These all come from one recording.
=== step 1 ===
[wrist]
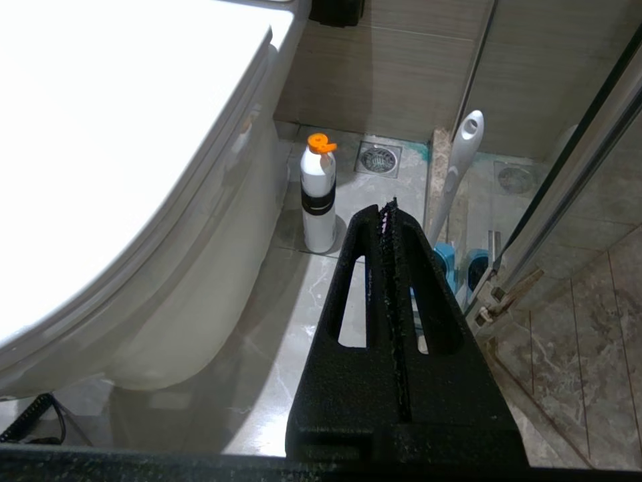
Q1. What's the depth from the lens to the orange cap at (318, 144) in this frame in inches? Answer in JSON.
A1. {"value_in": 24.0}

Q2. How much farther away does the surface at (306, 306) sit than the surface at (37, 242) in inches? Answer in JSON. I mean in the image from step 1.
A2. {"value_in": 15.5}

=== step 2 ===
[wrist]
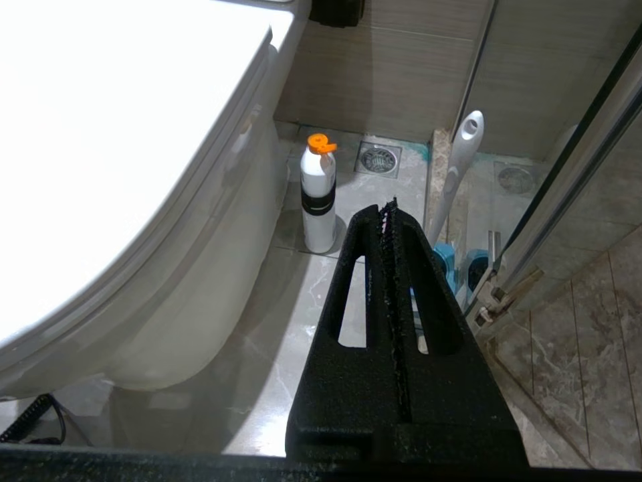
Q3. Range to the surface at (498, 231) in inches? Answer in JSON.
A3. {"value_in": 18.2}

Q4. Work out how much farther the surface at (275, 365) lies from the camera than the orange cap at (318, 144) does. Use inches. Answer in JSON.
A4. {"value_in": 4.0}

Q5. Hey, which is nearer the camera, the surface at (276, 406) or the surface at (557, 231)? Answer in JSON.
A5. {"value": "surface at (557, 231)"}

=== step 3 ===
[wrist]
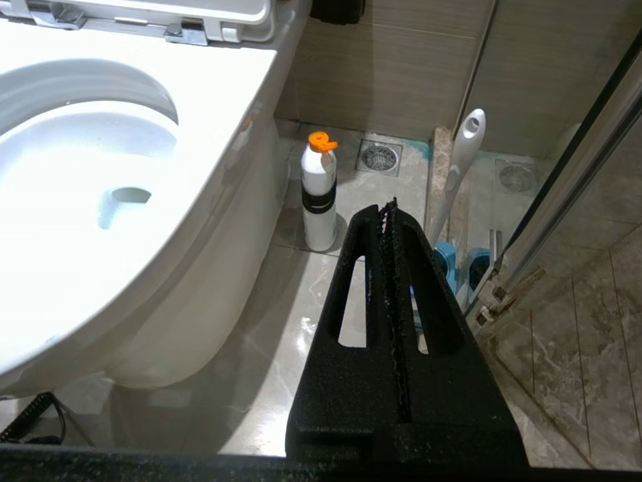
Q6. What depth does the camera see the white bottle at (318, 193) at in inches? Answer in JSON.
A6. {"value_in": 26.7}

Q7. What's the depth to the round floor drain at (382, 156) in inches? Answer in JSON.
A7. {"value_in": 36.9}

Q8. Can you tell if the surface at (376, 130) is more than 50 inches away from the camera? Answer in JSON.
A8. {"value": false}

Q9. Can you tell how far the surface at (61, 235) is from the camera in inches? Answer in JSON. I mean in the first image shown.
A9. {"value_in": 14.5}

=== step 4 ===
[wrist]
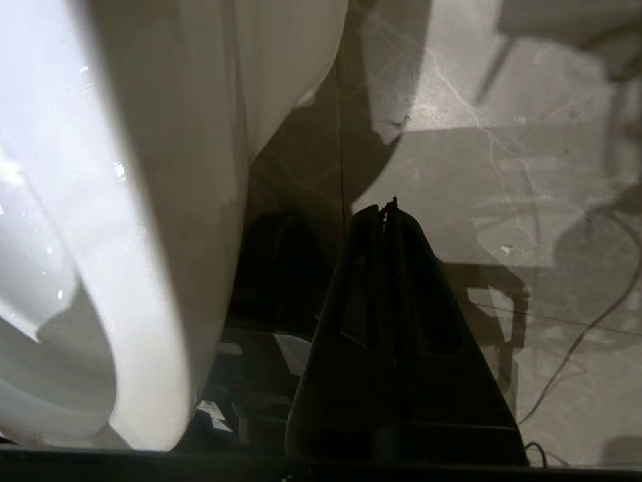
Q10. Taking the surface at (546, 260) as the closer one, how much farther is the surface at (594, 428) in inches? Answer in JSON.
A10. {"value_in": 6.0}

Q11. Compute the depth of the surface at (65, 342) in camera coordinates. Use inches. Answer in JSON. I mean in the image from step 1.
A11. {"value_in": 13.5}

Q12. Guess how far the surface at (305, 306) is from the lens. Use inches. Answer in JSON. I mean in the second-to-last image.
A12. {"value_in": 29.9}

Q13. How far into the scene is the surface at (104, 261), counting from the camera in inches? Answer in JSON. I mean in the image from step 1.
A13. {"value_in": 13.5}

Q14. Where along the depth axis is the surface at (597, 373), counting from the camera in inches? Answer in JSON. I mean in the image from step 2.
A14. {"value_in": 26.4}

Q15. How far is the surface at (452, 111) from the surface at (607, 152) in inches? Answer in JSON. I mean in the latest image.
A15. {"value_in": 7.6}

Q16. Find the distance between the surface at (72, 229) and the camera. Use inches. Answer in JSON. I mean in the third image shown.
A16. {"value_in": 22.6}

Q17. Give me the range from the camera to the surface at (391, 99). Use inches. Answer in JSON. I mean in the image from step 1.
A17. {"value_in": 35.0}

